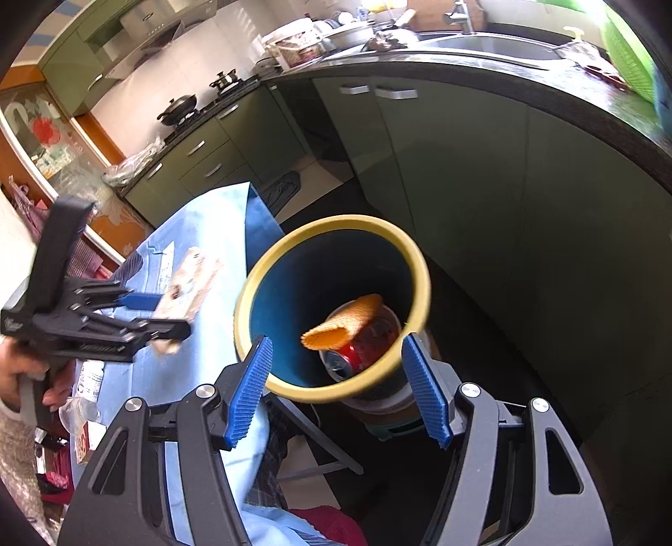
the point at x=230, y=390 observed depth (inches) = 3.1
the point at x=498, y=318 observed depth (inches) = 25.8
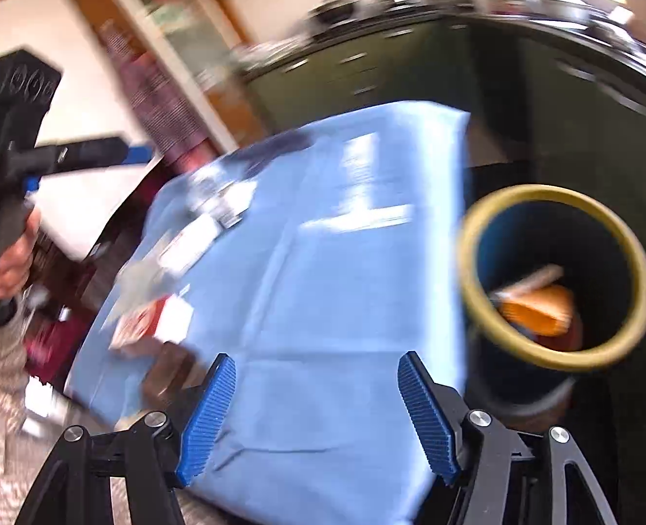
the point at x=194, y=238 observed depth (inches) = 15.0
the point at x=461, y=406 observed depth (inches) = 3.0
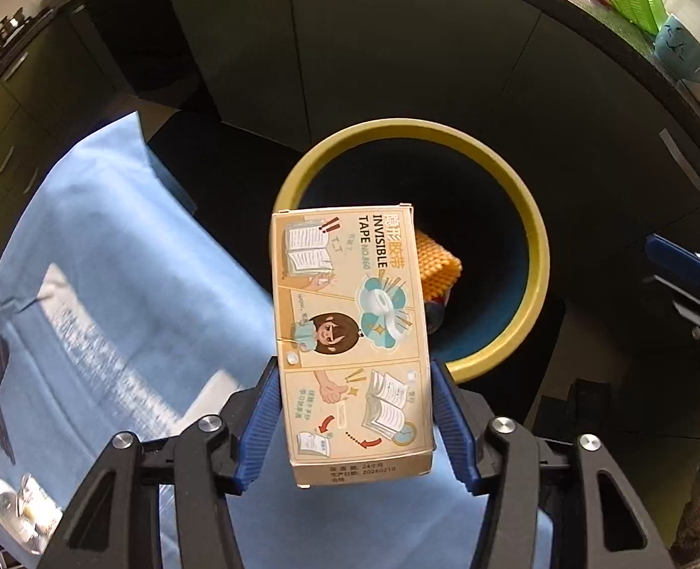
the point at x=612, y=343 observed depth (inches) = 33.2
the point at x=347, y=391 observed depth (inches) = 3.9
